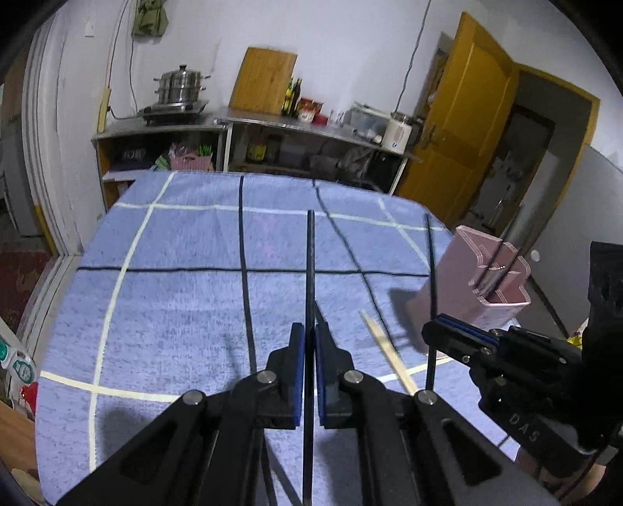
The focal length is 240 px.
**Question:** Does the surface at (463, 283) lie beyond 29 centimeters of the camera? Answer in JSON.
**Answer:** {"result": false}

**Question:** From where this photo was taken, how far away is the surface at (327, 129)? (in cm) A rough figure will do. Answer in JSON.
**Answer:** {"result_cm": 117}

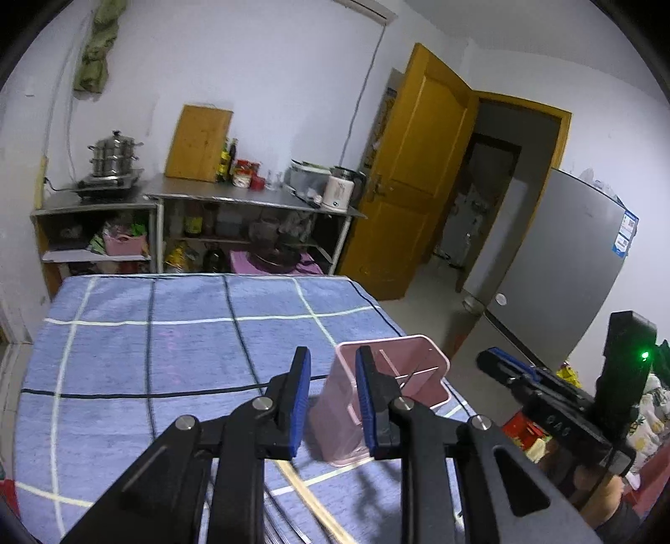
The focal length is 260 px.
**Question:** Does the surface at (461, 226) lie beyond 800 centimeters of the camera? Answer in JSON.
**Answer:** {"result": false}

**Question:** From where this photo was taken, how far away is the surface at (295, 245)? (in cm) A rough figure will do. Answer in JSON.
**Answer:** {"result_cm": 163}

